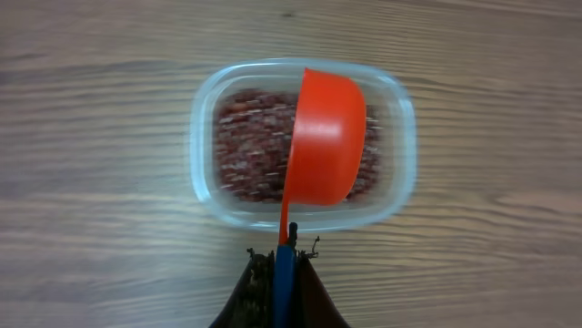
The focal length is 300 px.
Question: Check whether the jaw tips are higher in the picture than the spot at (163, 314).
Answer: Yes.

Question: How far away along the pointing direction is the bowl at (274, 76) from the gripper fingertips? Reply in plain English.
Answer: 145 millimeters ahead.

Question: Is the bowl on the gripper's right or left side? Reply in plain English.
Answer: It's left for the bowl.

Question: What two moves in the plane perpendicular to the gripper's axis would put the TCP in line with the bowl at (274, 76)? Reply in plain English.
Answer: The gripper should go 11 millimeters left and 40 millimeters up.

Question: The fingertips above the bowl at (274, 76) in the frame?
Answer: No.

